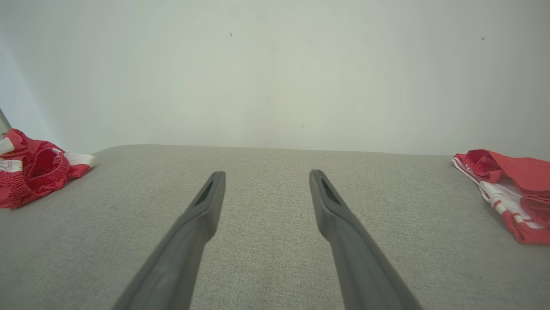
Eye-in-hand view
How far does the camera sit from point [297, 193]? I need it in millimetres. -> 300mm
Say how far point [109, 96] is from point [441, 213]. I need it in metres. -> 0.976m
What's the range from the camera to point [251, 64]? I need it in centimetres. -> 55.8cm
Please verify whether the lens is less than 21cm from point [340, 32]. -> No
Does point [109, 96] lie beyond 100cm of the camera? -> No
